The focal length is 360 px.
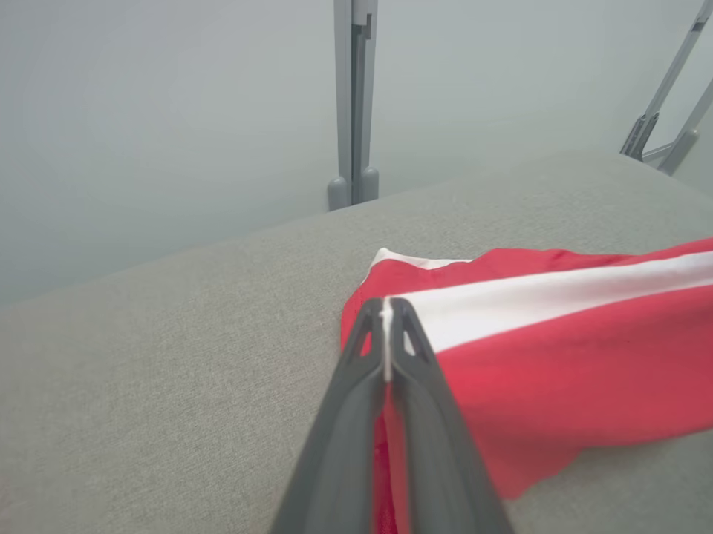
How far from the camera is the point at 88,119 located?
491mm

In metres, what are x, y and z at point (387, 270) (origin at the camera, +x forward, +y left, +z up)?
(0.336, -0.029, -0.003)

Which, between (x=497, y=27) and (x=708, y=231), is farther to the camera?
(x=497, y=27)

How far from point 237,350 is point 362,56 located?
20.95 inches

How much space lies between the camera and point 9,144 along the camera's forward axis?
46.7 cm

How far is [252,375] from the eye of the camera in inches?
10.43

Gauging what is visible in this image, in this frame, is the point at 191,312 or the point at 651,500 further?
the point at 191,312

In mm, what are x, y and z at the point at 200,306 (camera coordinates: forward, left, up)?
(319, 131, -34)

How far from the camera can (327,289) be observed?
12.96 inches

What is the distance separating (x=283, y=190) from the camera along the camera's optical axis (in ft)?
2.250

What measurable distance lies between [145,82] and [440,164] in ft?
1.870

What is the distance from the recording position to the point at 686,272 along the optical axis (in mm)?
192

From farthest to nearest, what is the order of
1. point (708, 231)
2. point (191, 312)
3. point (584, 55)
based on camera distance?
point (584, 55) > point (708, 231) > point (191, 312)

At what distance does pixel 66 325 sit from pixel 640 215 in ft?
2.065

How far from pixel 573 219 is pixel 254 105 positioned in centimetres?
48.3

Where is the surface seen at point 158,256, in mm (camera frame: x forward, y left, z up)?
(649, 335, 16)

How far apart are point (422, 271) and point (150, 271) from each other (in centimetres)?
25.8

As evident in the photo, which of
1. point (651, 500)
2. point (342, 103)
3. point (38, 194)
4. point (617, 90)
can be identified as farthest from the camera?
point (617, 90)

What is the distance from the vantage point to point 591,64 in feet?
2.686

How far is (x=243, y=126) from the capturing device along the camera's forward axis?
23.03 inches

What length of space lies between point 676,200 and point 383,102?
49.9 cm

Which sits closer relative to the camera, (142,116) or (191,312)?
(191,312)

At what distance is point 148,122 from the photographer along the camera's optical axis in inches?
20.63
